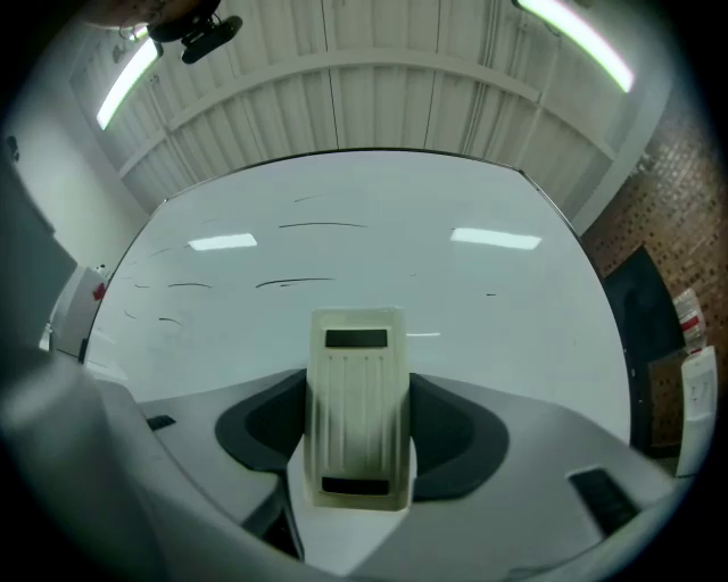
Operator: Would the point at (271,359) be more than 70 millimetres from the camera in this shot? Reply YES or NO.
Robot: YES
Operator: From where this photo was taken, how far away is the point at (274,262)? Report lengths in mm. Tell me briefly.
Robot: Roughly 172 millimetres.
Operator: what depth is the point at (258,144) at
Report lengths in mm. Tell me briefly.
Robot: Looks like 1036 millimetres.
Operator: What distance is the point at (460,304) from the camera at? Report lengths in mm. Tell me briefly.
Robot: Somewhere near 139 millimetres.
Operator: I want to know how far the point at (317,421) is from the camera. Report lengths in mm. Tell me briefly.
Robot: That's 83 millimetres.
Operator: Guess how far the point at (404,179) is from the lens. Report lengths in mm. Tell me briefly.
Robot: That's 244 millimetres.
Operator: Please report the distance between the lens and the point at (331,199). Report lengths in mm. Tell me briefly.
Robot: Its depth is about 223 millimetres.
